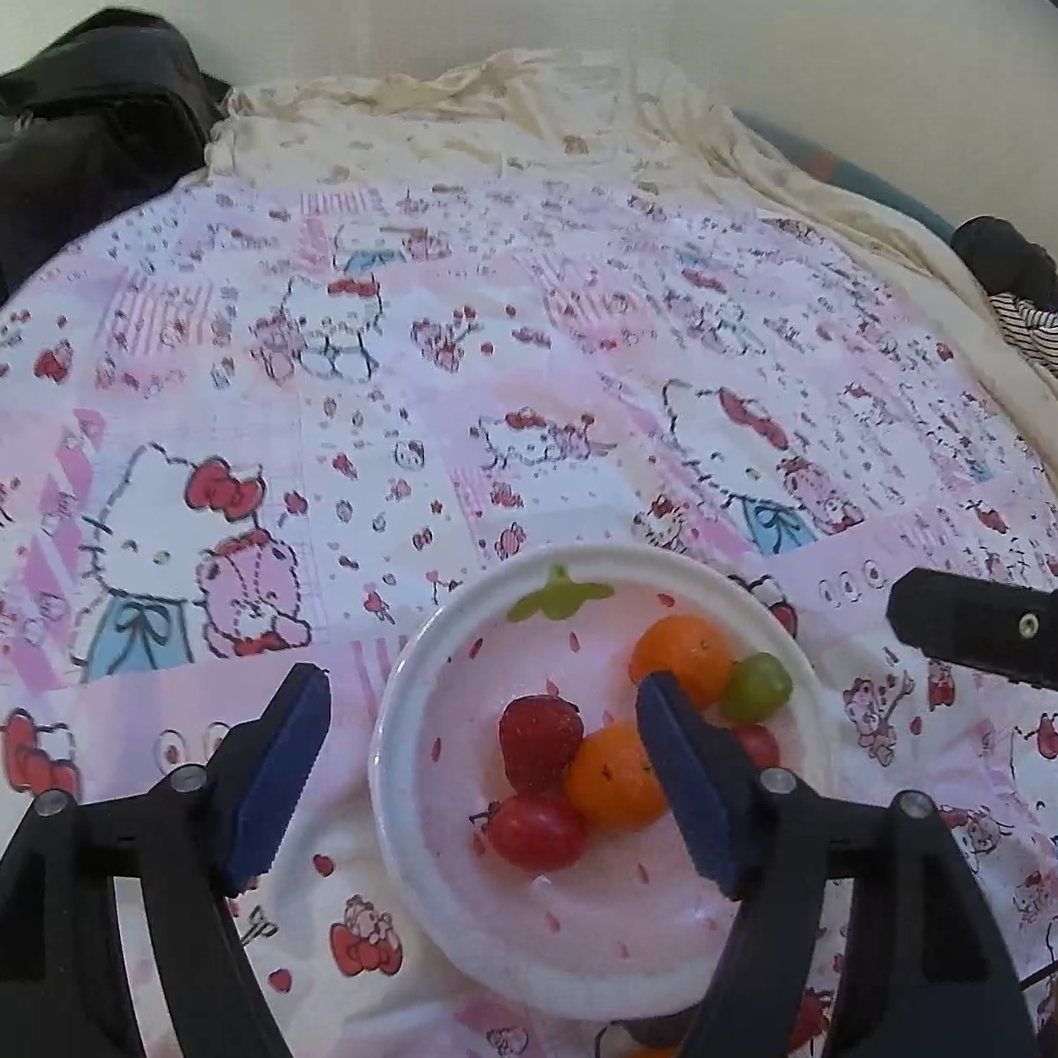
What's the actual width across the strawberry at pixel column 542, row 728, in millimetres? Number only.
29
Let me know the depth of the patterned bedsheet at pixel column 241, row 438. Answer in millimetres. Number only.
252
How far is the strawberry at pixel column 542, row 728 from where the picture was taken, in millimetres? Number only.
177
